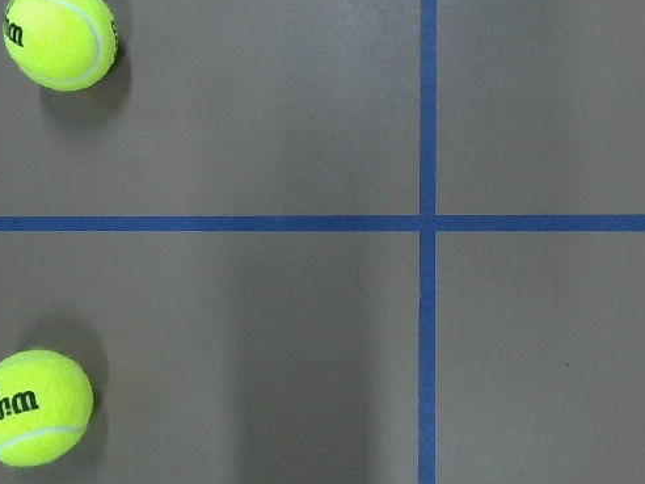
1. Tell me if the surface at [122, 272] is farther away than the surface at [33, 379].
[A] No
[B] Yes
[B] Yes
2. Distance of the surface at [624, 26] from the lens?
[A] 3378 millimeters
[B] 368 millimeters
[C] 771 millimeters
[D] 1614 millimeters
[B] 368 millimeters
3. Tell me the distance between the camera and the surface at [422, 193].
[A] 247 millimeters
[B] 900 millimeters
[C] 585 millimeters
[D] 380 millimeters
[D] 380 millimeters
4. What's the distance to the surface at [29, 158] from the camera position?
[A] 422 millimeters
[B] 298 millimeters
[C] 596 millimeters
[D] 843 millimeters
[A] 422 millimeters
